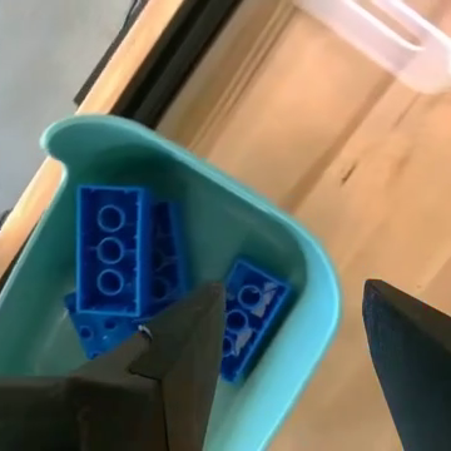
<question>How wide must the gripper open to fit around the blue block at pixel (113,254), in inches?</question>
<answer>~1.4 inches</answer>
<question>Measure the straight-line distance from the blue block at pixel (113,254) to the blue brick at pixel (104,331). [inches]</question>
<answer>~2.1 inches</answer>
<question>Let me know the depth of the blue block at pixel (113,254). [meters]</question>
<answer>~0.205 meters</answer>
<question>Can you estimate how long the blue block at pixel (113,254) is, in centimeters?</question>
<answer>~6.4 centimeters</answer>
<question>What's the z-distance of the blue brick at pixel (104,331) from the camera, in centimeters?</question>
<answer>~22.9 centimeters</answer>
